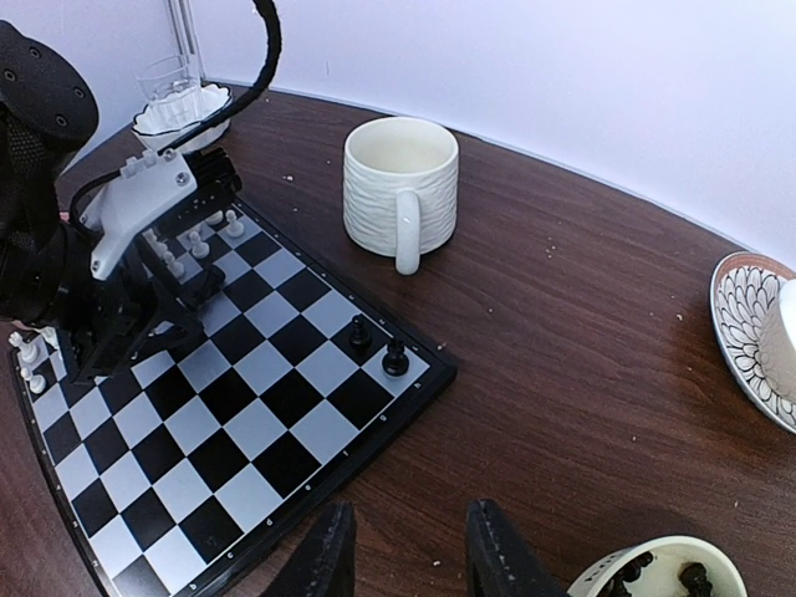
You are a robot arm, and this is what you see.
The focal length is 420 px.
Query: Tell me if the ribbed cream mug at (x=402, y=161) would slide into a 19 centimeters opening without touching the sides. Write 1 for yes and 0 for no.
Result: 1
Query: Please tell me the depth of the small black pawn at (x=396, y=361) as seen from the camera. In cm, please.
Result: Approx. 27.0 centimeters.
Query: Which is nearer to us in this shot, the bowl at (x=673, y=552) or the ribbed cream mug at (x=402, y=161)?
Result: The bowl.
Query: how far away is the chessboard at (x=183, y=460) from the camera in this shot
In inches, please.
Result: Approx. 9.0 inches.
